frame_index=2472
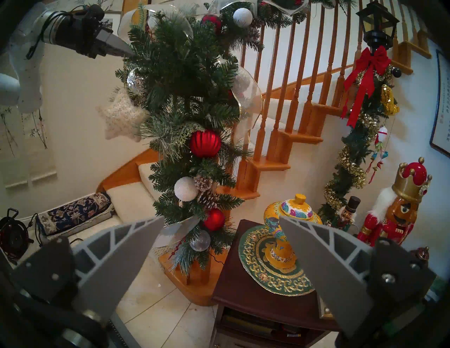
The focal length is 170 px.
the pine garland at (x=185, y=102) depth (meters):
0.404
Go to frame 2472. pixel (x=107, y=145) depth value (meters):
1.519
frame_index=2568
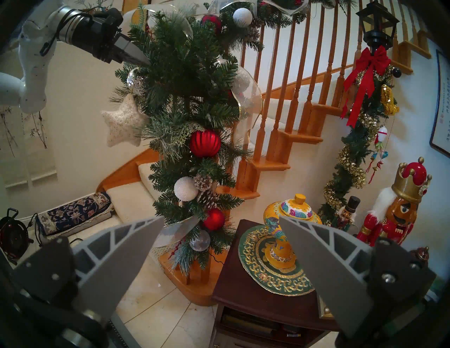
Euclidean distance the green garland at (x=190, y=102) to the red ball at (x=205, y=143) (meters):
0.119
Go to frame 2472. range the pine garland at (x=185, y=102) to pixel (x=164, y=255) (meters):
0.957
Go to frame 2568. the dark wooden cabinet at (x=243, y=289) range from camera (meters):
0.389
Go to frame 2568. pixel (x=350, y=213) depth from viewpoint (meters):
0.442
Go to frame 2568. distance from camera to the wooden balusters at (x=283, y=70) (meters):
0.894
